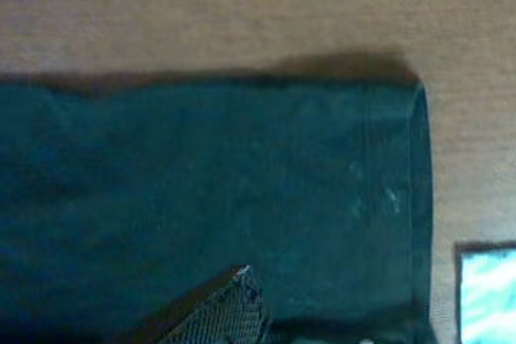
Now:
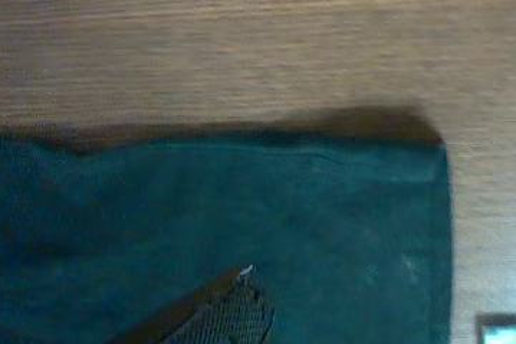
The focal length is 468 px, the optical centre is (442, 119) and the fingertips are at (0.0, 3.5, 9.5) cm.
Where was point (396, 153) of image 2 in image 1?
[379, 95]
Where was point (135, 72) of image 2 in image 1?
[136, 22]
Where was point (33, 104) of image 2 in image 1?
[41, 51]
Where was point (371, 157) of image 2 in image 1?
[355, 100]
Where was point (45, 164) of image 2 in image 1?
[55, 108]
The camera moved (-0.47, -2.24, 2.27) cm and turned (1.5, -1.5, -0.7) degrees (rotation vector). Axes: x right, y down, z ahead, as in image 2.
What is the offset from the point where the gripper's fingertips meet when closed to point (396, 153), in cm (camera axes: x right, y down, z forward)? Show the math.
Match in image 1: (379, 95)
Lens distortion: small
Without the rotation = (379, 95) rotated by (-1.5, 1.5, 0.7) degrees = (392, 107)
Parallax in y = 107 - 153 = -46 px
Pixels from centre = 107 - 119 = -12 px
Depth = (focal length * move down - pixels from centre * move ahead) / parallax = (468 * (-2.24) - (-12) * 2.27) / (-46) = (-1048.32 - (-27.24)) / (-46) = -1021.08 / (-46) = 22.2 cm
Right of the camera = (x - centre x) * depth / focal length = (396 - 442) * 22.2 / 468 = -2.2 cm
Down from the camera = (y - centre y) * depth / focal length = (153 - 119) * 22.2 / 468 = 1.6 cm
From the fingertips = (right, down, depth) - fingertips = (-2.2, 1.6, 22.2) - (0.0, 3.5, 9.5) = (-2.2, -1.9, 12.7) cm
Between the fingers? no
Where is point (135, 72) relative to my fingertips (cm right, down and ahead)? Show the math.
Match in image 1: (136, 22)
Lens distortion: small
Without the rotation = (136, 22) rotated by (-1.5, 1.5, 0.7) degrees = (156, 33)
Parallax in y = 33 - 72 = -39 px
Pixels from centre = 33 - 119 = -86 px
Depth = (focal length * move down - pixels from centre * move ahead) / parallax = (468 * (-2.24) - (-86) * 2.27) / (-39) = (-1048.32 - (-195.22)) / (-39) = -853.1 / (-39) = 21.9 cm
Right of the camera = (x - centre x) * depth / focal length = (135 - 442) * 21.9 / 468 = -14.4 cm
Down from the camera = (y - centre y) * depth / focal length = (72 - 119) * 21.9 / 468 = -2.2 cm
From the fingertips = (right, down, depth) - fingertips = (-14.4, -2.2, 21.9) - (0.0, 3.5, 9.5) = (-14.4, -5.7, 12.4) cm
Between the fingers? no
